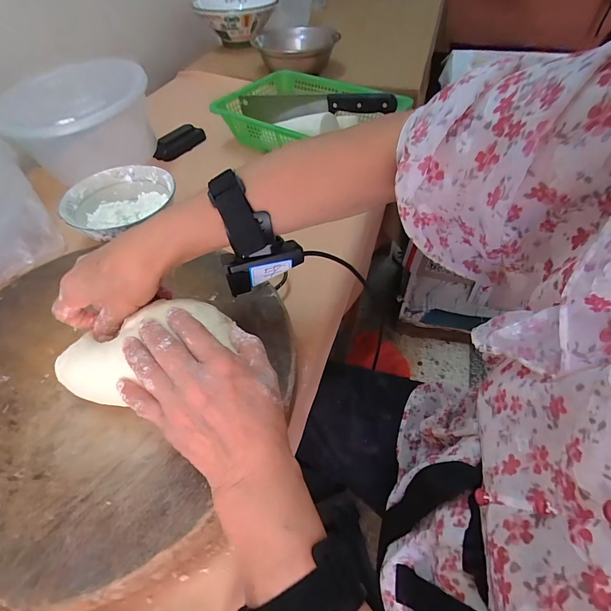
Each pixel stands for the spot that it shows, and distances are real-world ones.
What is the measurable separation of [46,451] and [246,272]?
0.216m

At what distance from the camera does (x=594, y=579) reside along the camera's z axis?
0.499 ft

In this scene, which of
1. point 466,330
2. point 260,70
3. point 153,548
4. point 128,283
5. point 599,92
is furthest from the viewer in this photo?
point 466,330

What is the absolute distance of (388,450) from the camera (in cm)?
44.8

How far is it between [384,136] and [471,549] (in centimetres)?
30.8

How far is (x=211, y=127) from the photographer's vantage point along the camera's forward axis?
93.8cm

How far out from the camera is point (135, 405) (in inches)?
10.06

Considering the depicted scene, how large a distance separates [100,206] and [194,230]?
330 mm

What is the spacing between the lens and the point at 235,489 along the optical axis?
22.0cm

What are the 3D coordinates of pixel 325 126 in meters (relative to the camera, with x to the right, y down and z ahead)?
(0.034, -0.300, 0.603)

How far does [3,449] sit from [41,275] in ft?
0.671

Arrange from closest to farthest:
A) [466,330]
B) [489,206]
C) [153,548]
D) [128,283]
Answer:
[489,206] < [153,548] < [128,283] < [466,330]

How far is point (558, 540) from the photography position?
0.581 ft

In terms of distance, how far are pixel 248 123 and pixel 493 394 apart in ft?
1.883

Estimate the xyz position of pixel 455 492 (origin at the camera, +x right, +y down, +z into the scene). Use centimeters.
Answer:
(12.5, 15.5, 29.8)

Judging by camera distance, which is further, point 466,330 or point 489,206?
point 466,330

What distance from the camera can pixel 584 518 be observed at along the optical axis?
0.169 metres

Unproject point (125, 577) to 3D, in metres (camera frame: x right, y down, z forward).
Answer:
(-0.119, 0.180, 0.238)

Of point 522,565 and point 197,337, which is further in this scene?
point 197,337

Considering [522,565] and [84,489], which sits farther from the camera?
[84,489]

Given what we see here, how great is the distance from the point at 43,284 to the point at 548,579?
19.65 inches

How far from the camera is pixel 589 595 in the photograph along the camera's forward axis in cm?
14.9

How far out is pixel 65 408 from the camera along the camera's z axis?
31.0cm
